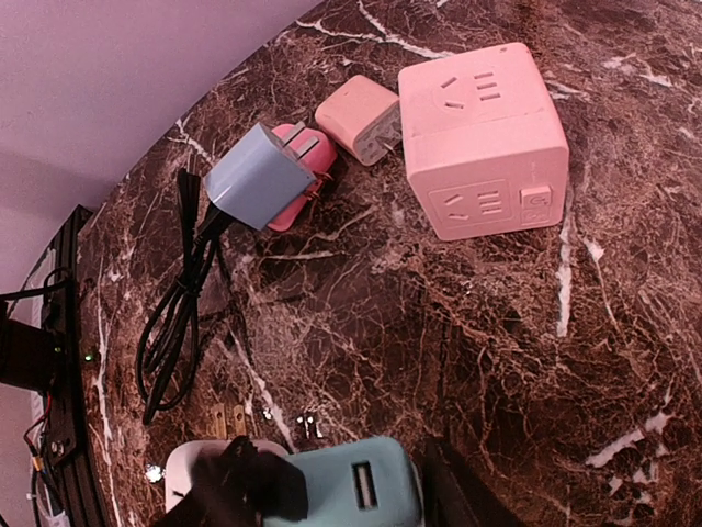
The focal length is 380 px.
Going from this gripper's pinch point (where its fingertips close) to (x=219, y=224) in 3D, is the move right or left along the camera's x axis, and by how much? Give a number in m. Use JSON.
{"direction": "left", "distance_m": 0.066}

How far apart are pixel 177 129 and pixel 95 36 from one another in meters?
0.142

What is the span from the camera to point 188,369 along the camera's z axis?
0.709ft

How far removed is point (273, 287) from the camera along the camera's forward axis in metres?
0.211

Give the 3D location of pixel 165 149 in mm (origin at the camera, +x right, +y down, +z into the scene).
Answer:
(-178, -116, 341)

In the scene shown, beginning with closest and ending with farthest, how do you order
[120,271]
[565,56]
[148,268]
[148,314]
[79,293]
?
[565,56] → [148,314] → [148,268] → [120,271] → [79,293]

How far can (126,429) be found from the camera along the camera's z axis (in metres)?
0.225

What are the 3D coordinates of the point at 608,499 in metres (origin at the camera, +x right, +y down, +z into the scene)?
(0.105, 0.092, 0.101)

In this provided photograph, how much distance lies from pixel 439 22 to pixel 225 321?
10.23 inches

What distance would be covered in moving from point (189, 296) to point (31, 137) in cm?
33.6

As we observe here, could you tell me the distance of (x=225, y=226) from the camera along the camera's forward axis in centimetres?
20.0

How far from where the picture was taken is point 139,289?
10.72 inches

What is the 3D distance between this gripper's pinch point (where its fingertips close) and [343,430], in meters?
0.073

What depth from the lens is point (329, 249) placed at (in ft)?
0.666

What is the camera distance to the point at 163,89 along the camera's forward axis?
36.3 centimetres

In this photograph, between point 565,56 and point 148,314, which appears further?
point 148,314

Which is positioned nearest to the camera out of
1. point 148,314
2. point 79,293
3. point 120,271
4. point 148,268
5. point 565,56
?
point 565,56

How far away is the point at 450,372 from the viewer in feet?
0.497

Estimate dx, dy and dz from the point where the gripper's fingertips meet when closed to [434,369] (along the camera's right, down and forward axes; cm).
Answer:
(4.0, -0.7, 6.1)

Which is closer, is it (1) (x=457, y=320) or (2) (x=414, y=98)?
(2) (x=414, y=98)

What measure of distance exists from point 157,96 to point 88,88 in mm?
83

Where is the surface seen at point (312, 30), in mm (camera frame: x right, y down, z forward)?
(-27, -220, 306)

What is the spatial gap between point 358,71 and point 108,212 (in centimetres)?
29.8

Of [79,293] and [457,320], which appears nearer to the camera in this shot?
[457,320]

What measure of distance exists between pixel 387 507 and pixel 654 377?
123 mm

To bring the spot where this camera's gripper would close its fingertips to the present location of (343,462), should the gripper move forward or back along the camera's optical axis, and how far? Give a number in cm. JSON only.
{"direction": "back", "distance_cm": 1.7}

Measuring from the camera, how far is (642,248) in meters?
0.129
